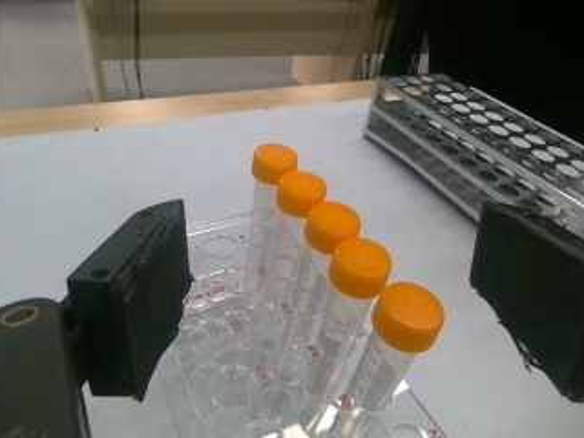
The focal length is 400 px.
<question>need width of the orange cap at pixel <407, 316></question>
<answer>1.9 centimeters</answer>
